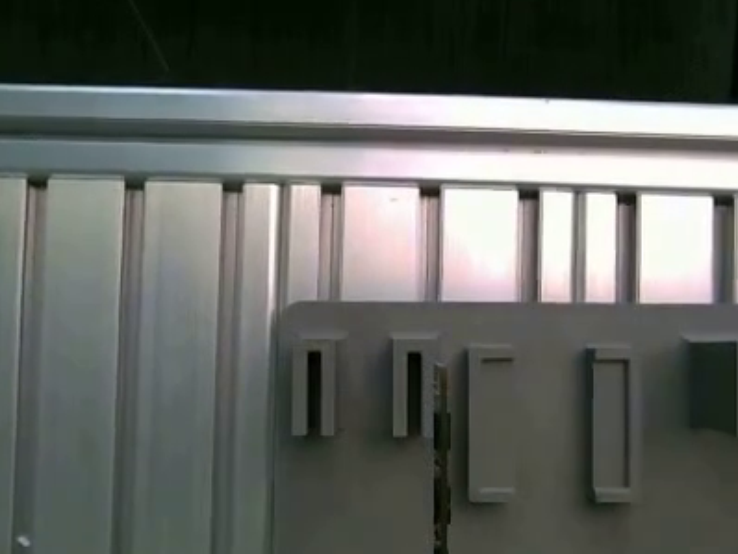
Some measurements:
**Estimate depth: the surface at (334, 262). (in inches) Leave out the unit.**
11.7

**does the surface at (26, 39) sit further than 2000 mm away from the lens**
No

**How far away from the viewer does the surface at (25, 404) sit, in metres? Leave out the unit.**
0.292

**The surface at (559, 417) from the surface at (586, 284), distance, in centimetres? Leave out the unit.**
5.4

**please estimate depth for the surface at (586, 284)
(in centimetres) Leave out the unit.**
29.1

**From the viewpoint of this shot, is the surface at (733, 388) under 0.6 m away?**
Yes

